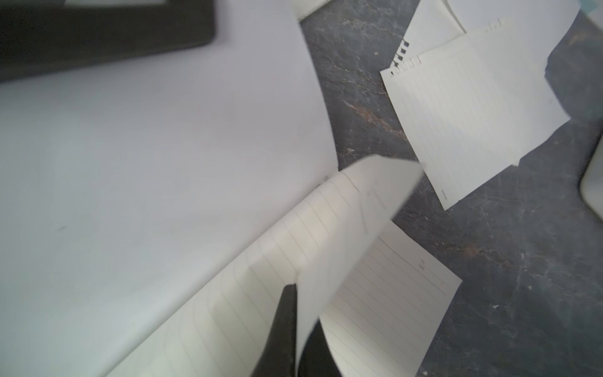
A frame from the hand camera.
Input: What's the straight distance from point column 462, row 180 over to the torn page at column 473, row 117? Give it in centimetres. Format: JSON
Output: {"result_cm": 4.9}
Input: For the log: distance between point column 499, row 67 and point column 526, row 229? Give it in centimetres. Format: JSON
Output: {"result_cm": 12.0}
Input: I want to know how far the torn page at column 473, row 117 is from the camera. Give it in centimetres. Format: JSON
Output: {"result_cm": 17.1}
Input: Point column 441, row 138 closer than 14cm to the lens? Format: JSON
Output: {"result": false}
